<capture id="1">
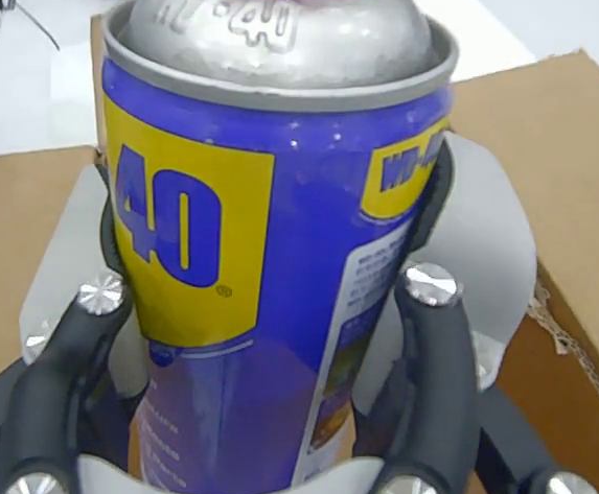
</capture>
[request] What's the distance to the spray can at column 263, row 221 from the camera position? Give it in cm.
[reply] 7.8
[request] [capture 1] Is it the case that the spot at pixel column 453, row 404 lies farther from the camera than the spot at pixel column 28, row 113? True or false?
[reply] False
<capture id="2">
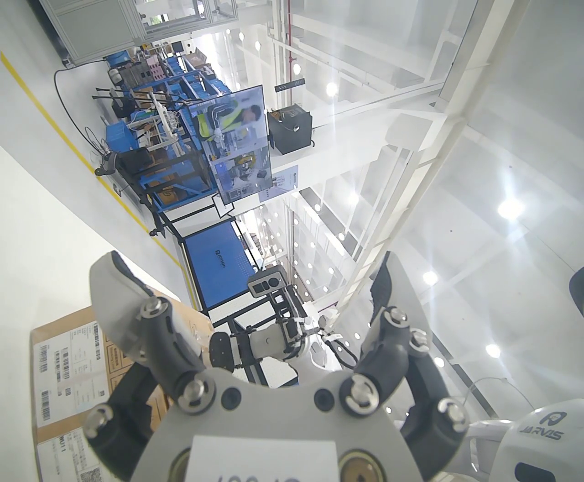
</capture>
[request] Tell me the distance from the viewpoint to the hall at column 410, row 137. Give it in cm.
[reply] 416.2
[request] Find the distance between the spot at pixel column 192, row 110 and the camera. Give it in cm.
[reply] 214.8
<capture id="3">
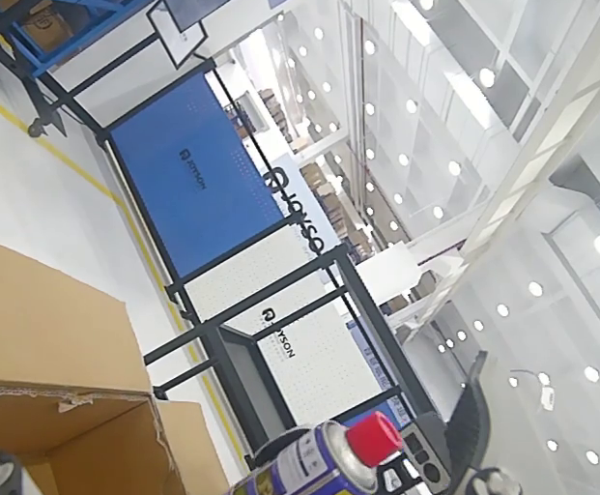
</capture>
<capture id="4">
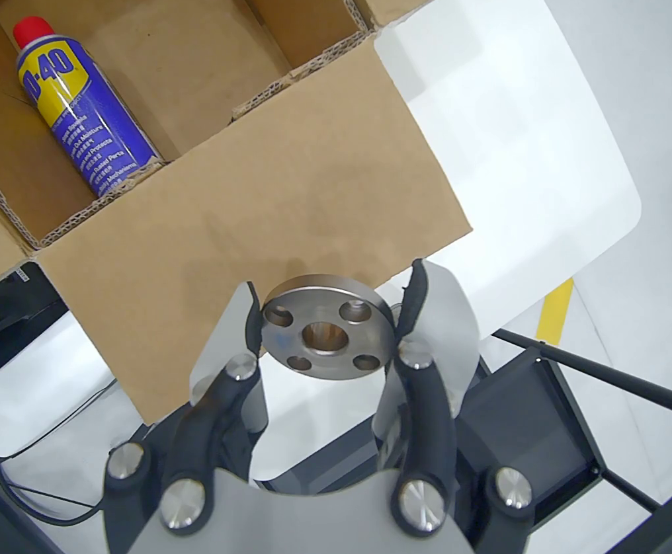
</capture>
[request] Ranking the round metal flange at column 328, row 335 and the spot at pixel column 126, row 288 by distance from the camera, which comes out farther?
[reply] spot at pixel column 126, row 288
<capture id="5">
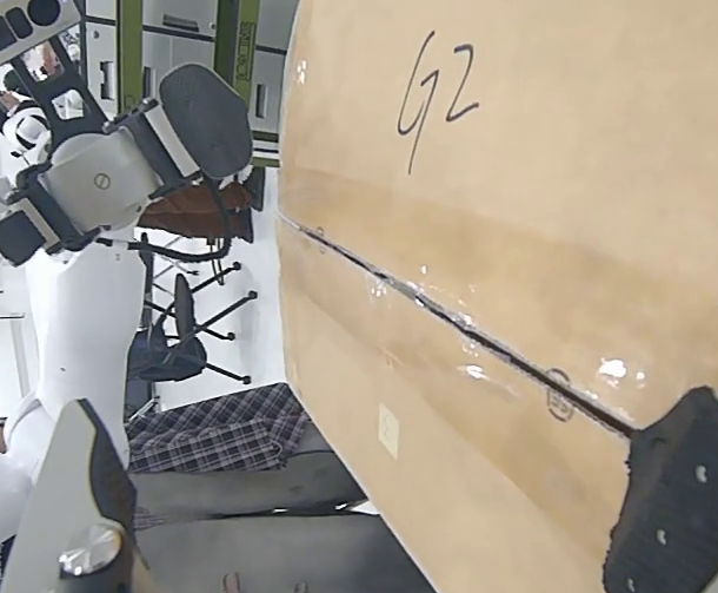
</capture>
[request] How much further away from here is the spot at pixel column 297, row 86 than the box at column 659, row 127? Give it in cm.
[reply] 21.7
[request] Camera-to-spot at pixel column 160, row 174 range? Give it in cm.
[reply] 34.2
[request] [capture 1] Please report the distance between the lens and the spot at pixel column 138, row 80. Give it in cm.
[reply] 7.1
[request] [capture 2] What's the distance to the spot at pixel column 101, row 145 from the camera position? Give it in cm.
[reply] 227.5
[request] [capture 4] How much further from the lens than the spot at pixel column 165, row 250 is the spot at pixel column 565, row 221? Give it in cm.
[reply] 20.9
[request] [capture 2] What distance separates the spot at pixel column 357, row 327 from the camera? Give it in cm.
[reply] 615.1
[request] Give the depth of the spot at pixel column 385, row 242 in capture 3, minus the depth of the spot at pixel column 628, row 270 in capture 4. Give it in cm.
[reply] 505.4
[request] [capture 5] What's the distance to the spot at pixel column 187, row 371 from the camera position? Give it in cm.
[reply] 365.4
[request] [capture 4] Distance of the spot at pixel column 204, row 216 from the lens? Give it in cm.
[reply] 17.5
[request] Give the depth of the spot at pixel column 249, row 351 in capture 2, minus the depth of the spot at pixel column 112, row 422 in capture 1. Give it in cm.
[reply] 24.0
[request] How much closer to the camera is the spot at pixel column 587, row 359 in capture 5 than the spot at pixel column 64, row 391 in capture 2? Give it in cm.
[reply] 9.8
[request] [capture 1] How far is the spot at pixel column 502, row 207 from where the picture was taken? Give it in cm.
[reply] 9.4
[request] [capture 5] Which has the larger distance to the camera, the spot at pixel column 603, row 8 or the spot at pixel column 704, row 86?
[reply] spot at pixel column 603, row 8
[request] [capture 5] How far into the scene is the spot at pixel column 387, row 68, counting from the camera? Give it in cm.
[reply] 21.8
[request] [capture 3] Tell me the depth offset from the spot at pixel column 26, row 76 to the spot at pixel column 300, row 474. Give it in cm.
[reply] -244.5
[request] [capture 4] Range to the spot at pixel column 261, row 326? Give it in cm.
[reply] 12.2
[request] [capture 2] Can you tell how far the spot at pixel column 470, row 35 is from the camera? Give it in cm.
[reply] 265.6
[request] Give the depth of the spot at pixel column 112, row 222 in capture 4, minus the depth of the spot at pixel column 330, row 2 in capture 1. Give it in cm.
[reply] 9.8
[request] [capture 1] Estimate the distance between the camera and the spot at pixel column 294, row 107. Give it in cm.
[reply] 6.8
